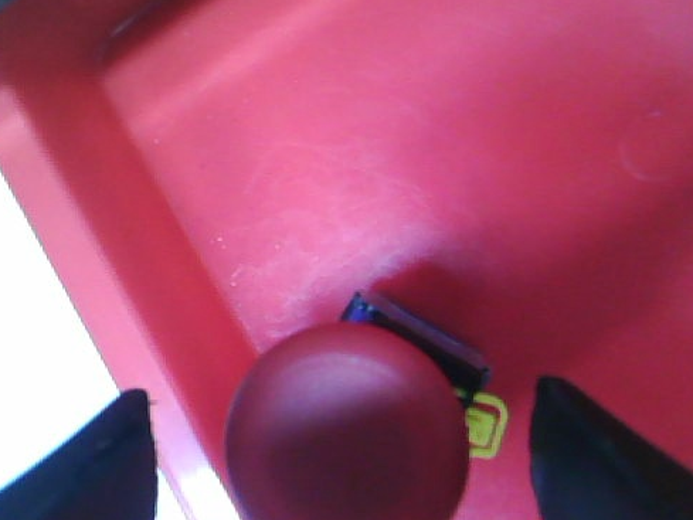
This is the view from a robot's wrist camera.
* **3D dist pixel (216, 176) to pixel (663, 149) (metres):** 0.11
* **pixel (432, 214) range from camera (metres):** 0.18
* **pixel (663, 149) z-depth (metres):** 0.17
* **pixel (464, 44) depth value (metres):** 0.18
